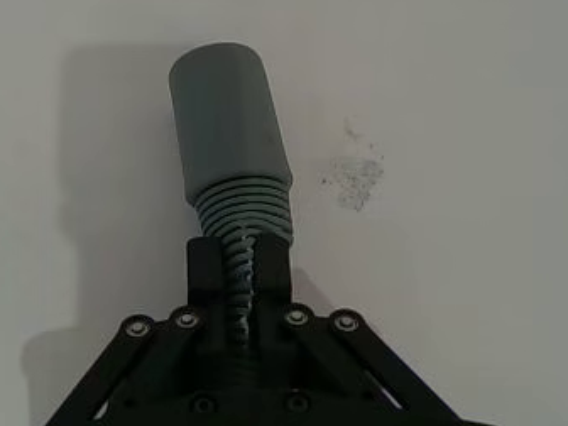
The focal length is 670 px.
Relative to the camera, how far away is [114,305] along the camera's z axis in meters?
0.20

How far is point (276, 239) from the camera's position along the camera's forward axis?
167mm

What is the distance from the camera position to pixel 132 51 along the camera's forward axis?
22.3 cm

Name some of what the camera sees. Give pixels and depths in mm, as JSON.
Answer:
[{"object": "longer pipe", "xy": [244, 218], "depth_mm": 171}]

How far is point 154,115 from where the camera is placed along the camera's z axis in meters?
0.22

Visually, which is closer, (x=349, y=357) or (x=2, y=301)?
(x=349, y=357)

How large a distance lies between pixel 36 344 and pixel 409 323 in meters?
0.11

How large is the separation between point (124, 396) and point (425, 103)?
0.479ft

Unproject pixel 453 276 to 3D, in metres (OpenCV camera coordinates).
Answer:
(0.052, 0.019, 0.214)

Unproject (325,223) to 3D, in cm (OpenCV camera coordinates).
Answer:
(1.3, 0.3, 21.4)

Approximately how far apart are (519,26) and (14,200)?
0.19 m

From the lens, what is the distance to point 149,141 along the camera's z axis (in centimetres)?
21.5

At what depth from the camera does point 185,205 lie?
0.689 feet

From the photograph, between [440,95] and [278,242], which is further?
[440,95]

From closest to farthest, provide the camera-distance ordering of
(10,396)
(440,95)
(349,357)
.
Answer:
(349,357)
(10,396)
(440,95)

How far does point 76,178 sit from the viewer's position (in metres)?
0.21

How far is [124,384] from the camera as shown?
13.8 cm
